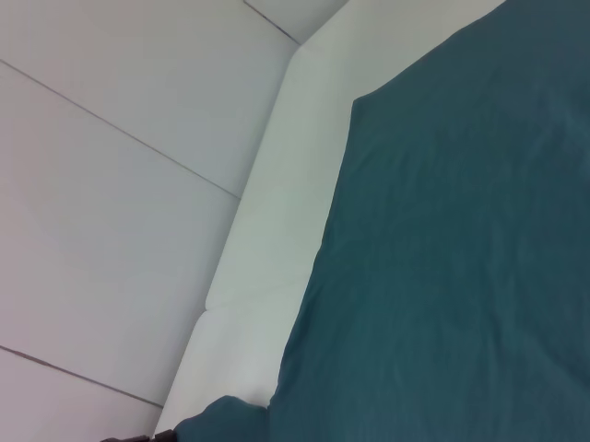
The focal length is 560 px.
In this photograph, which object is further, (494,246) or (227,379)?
(227,379)

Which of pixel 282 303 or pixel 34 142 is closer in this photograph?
pixel 282 303

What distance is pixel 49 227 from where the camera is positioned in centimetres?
85.0

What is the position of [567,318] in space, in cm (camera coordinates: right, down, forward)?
(16.9, 6.0, 35.9)

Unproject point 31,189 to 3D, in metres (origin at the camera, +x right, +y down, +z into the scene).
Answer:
(-0.404, -0.051, 0.848)

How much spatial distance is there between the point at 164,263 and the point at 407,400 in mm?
591

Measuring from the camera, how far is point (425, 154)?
582mm

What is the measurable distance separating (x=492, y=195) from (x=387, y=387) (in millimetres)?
182

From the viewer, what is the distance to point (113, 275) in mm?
887

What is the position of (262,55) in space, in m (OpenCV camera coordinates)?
(-0.078, -0.337, 1.126)

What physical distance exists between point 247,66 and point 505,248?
2.608 feet

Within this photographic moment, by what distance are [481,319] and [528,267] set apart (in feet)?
0.17

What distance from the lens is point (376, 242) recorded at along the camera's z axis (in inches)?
22.68

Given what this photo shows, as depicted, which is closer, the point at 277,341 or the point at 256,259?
the point at 277,341

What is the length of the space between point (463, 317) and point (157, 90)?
0.75m

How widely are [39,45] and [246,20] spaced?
0.40 meters

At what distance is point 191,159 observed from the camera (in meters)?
1.00

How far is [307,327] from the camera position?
603 millimetres

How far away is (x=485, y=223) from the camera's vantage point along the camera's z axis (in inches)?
18.10

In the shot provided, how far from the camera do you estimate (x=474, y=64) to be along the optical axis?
58.8 cm

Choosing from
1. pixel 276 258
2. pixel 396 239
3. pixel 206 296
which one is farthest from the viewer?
pixel 206 296

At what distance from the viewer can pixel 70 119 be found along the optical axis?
0.90m

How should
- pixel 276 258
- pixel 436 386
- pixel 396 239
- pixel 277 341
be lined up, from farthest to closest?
pixel 276 258 > pixel 277 341 > pixel 396 239 > pixel 436 386
